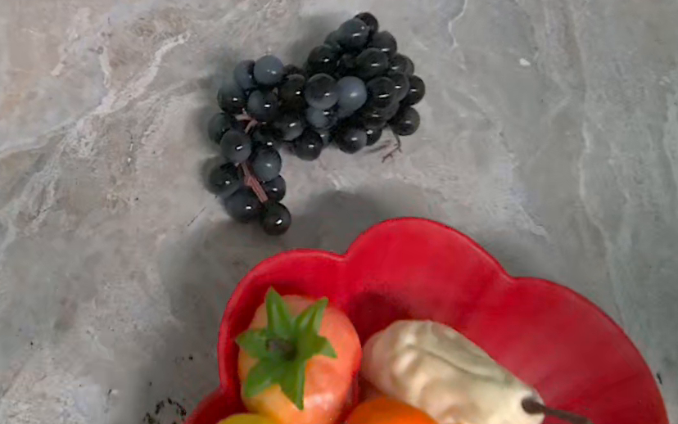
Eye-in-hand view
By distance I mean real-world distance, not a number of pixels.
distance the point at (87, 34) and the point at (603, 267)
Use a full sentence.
The point at (603, 267) lies at a distance from the point at (87, 34) of about 36.4 cm.
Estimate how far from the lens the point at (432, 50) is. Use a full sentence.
From the lens, the point at (432, 50) is about 45.3 cm away.
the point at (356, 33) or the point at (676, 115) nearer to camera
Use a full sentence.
Of the point at (356, 33) and the point at (676, 115), the camera is closer to the point at (356, 33).
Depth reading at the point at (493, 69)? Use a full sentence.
Measured from the camera, the point at (493, 69) is 47.0 cm away.
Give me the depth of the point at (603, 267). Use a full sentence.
Looking through the camera, the point at (603, 267) is about 43.0 cm away.
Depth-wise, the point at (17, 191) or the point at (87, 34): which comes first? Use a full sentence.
Comparing the point at (17, 191) and the point at (87, 34), the smaller distance from the camera belongs to the point at (17, 191).
